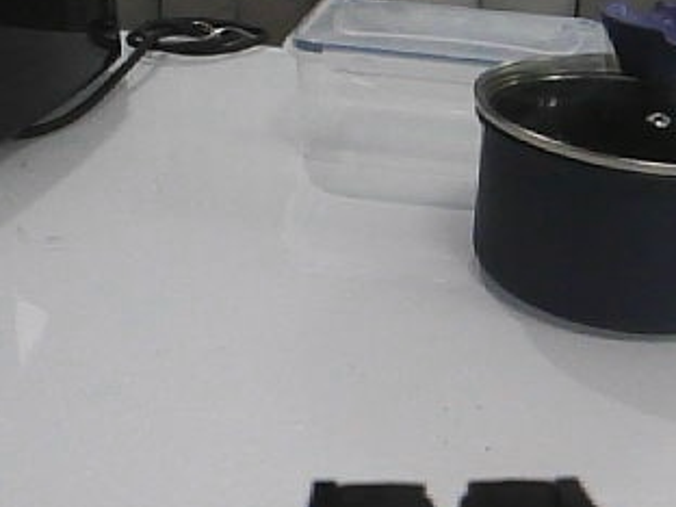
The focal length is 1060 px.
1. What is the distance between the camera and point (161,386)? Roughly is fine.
46 centimeters or so.
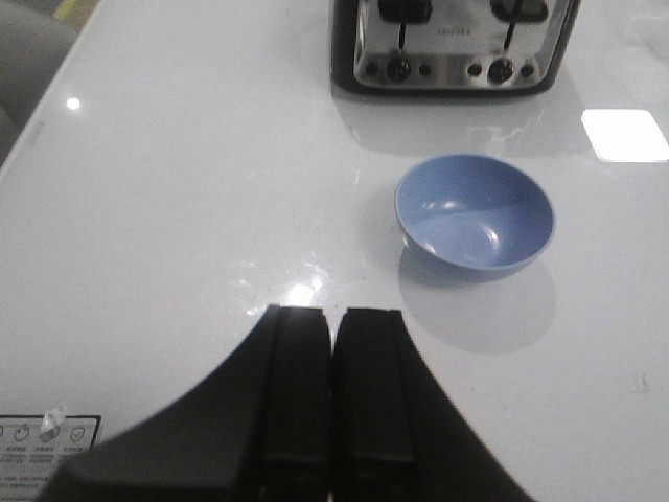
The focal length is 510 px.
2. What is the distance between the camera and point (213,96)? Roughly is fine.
61 centimeters or so.
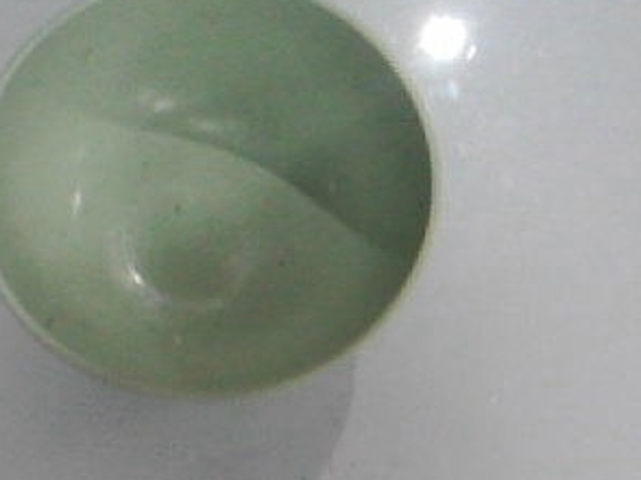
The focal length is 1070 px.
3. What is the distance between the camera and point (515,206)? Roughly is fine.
38 centimeters or so.
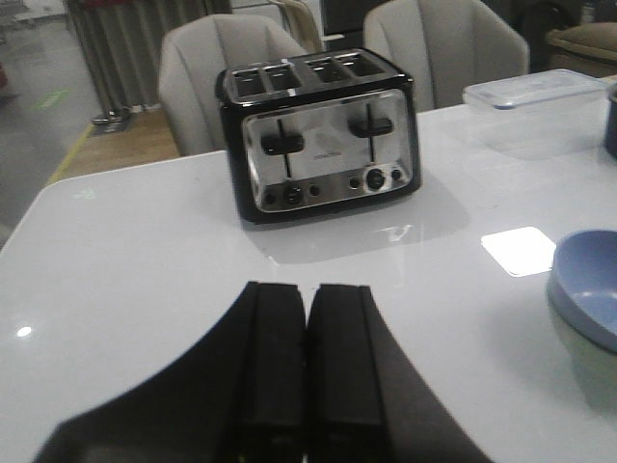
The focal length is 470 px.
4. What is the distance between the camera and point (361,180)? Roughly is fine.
64 centimeters or so.
